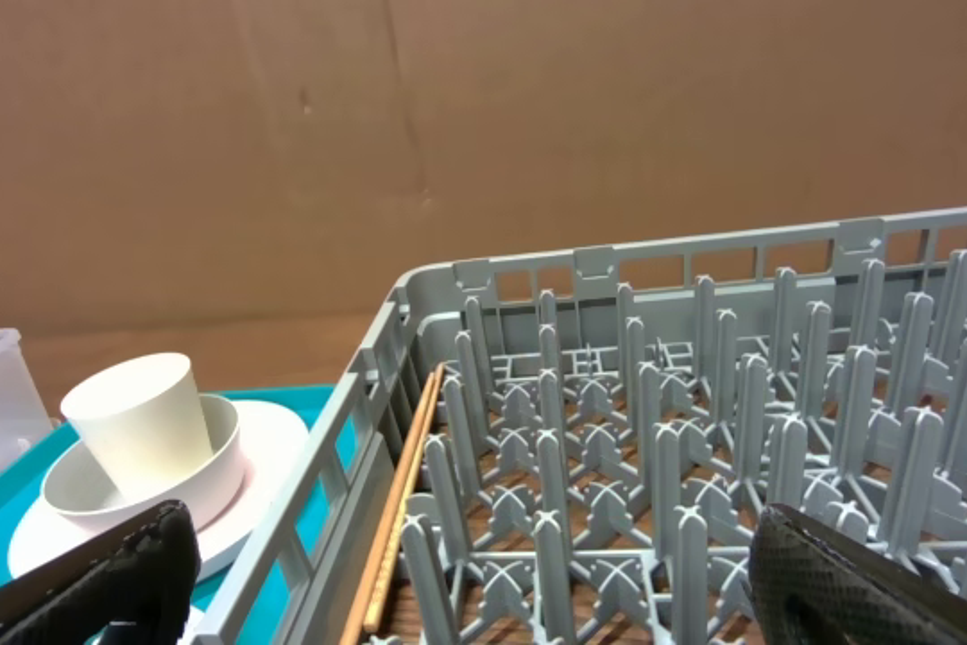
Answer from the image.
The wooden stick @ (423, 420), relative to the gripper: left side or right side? left
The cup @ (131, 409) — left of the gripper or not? yes
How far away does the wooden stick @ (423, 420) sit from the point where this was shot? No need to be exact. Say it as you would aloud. sixteen inches
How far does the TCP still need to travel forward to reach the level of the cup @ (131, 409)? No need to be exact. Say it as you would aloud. nine inches
